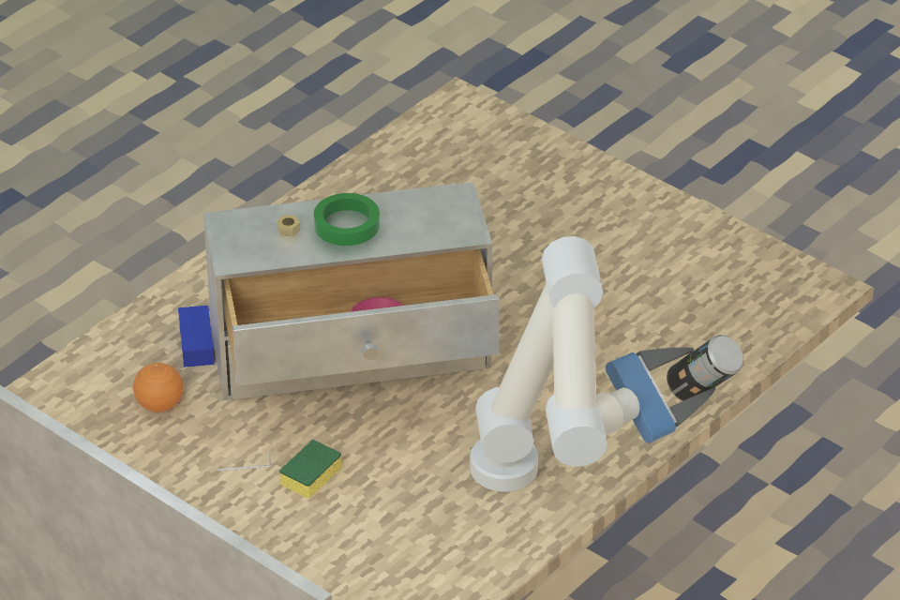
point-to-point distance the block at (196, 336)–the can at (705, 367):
0.9 metres.
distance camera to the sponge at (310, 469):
4.9 metres.
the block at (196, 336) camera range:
5.1 metres.
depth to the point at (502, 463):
4.8 metres.
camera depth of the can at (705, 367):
4.8 metres.
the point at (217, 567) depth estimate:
4.4 metres.
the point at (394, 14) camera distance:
7.2 metres.
